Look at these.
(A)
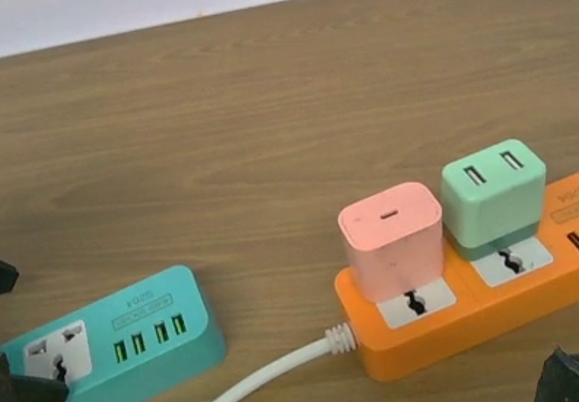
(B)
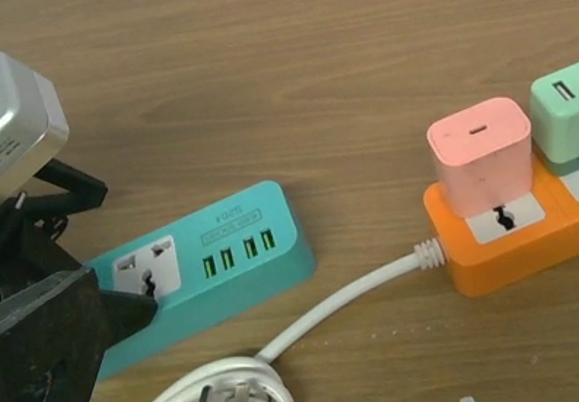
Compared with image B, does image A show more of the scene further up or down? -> up
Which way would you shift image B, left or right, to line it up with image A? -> left
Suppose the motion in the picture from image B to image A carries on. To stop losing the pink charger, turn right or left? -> left
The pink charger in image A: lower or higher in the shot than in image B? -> lower
